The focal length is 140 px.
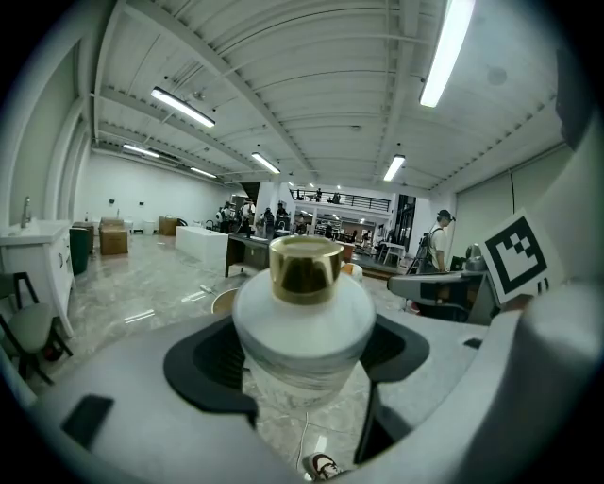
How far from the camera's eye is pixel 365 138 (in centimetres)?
227.9

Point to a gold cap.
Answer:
(306, 272)

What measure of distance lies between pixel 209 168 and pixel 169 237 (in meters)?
2.903

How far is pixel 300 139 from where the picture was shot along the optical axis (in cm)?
273.0

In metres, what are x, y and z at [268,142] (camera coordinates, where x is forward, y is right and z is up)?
(2.970, -0.779, 2.314)

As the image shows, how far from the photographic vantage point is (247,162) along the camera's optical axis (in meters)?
4.146

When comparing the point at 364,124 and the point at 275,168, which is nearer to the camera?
the point at 364,124

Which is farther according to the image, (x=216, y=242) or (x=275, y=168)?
(x=275, y=168)

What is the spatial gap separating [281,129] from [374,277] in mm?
4357

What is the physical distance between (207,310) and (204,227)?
330.1 cm

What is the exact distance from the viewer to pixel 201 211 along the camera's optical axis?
5.311 m

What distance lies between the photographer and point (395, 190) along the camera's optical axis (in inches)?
158.19

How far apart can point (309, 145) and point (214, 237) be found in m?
2.994

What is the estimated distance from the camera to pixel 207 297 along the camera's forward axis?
1572 millimetres

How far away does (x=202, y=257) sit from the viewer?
9.001 ft

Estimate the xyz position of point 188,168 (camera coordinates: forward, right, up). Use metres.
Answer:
(4.405, -4.446, 2.785)

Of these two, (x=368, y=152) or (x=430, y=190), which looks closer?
(x=368, y=152)

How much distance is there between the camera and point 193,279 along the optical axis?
1.900 m
